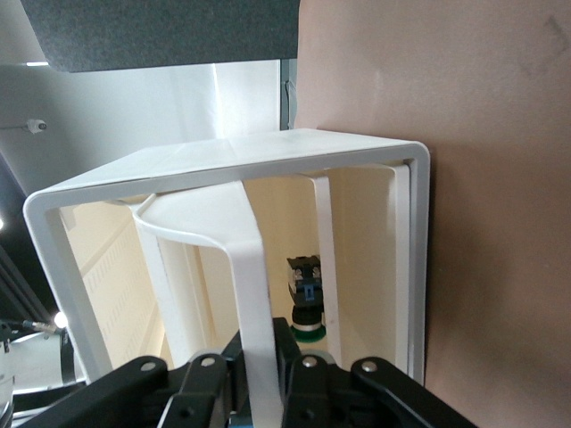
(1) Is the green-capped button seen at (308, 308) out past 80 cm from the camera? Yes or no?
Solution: no
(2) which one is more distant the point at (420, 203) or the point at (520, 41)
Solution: Probably the point at (420, 203).
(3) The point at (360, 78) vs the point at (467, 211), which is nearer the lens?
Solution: The point at (467, 211) is closest.
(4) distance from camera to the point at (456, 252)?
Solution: 26.6 cm or so.
